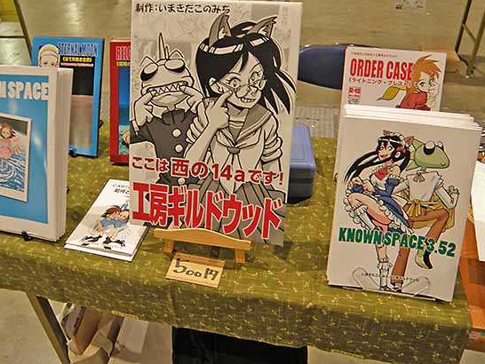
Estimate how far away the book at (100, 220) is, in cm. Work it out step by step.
Edges: (127, 181), (78, 250)
True span ≈ 16.5 cm
Span in the image = √((127 - 78)² + (250 - 181)²) = 85 px
Focal length ≈ 430 px
Distance = focal length × true span / span in the image = 430 × 16.5 / 85 = 83.5 cm
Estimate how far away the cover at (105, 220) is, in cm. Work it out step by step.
Edges: (127, 180), (78, 250)
True span ≈ 16.5 cm
Span in the image = √((127 - 78)² + (250 - 180)²) = 85 px
Distance = focal length × true span / span in the image = 430 × 16.5 / 85 = 83.5 cm
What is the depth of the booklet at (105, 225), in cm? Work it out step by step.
Edges: (128, 181), (79, 251)
True span ≈ 16.4 cm
Span in the image = √((128 - 79)² + (251 - 181)²) = 85 px
Distance = focal length × true span / span in the image = 430 × 16.4 / 85 = 83.0 cm
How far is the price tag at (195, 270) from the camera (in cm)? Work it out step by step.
Edges: (169, 265), (221, 275)
True span ≈ 8.9 cm
Span in the image = √((221 - 169)² + (275 - 265)²) = 53 px
Distance = focal length × true span / span in the image = 430 × 8.9 / 53 = 72.2 cm
